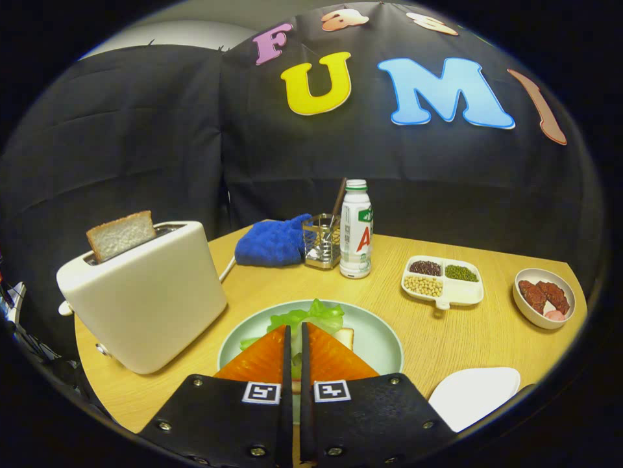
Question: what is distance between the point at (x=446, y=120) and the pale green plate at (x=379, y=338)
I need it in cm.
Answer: 58.0 centimeters

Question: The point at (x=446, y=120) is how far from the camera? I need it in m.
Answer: 0.390 meters

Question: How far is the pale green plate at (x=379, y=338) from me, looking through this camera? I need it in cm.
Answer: 21.9 centimeters

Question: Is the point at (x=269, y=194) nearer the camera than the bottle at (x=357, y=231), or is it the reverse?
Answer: The bottle at (x=357, y=231)

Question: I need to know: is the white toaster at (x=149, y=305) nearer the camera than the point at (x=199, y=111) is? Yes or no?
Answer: Yes

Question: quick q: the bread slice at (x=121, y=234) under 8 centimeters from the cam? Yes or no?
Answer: No

